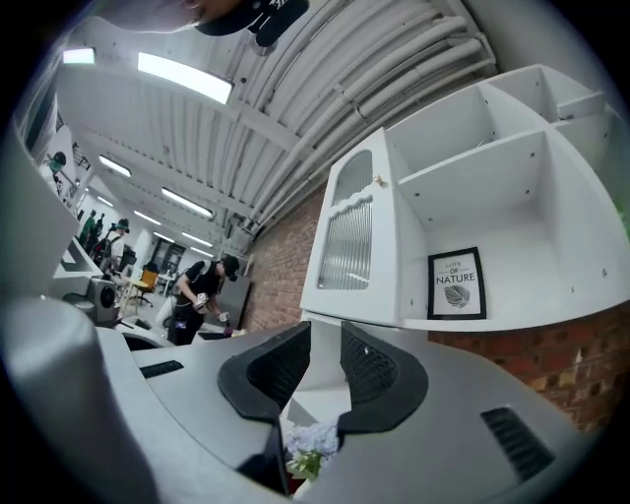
**Question:** Would you say pixel (214,139) or the small knob at (376,180) is farther from the camera?
**Answer:** pixel (214,139)

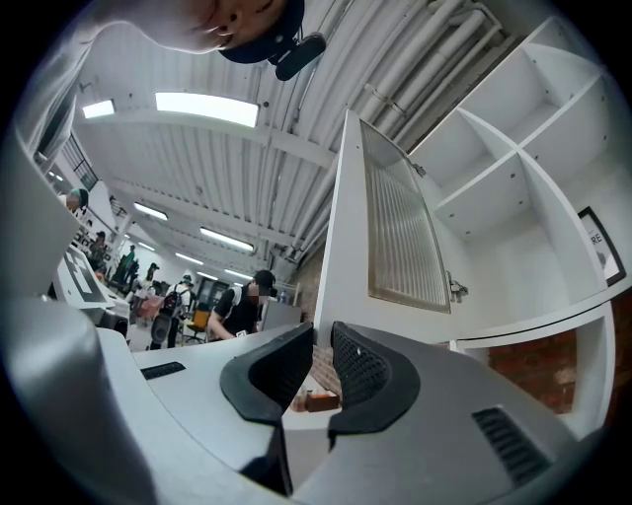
**Question:** Would you say the door at (394,227) or pixel (275,355) is farther from the camera?
**Answer:** door at (394,227)

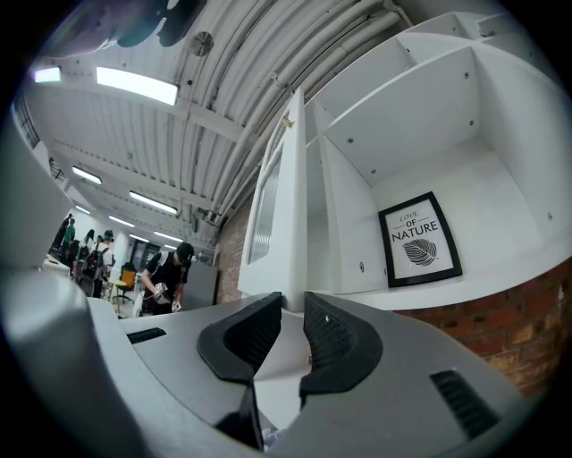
**Question:** Would you say pixel (346,238) or the cabinet door at (288,215) is farther from the camera?
**Answer:** pixel (346,238)

